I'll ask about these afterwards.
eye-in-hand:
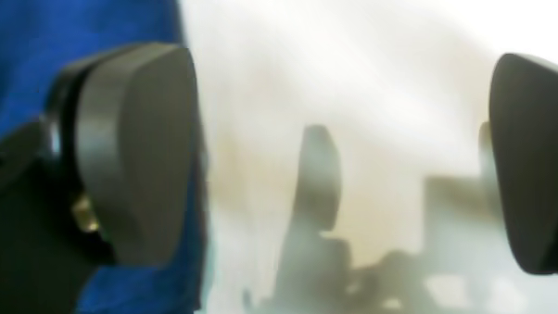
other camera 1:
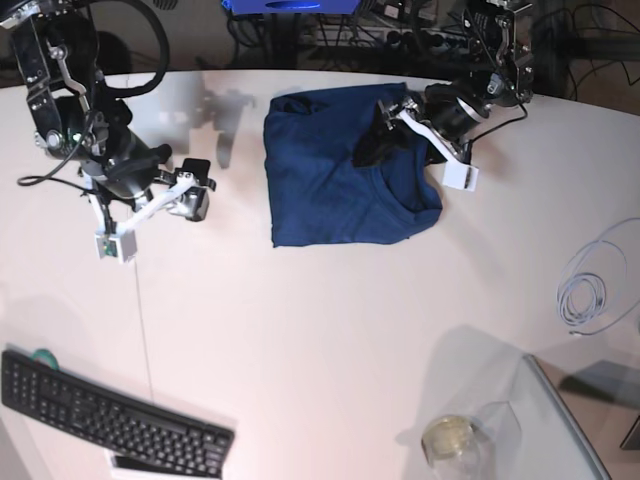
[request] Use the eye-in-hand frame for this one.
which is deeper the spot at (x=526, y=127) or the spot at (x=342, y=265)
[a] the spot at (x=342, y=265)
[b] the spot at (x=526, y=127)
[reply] a
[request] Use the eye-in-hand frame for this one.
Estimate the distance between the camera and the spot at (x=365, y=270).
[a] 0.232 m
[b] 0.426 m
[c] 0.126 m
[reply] a
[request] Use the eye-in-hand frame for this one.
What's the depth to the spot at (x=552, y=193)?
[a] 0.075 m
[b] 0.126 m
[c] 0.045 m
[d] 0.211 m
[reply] a
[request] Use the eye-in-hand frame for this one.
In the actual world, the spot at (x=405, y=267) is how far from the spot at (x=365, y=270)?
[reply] 0.019 m.
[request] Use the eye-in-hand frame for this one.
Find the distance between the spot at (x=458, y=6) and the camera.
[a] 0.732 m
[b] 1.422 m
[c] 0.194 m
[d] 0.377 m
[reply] c
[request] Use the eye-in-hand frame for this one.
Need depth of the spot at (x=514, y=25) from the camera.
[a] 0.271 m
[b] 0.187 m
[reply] b
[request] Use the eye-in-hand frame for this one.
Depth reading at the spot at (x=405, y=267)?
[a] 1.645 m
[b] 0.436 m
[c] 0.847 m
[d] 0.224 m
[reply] d
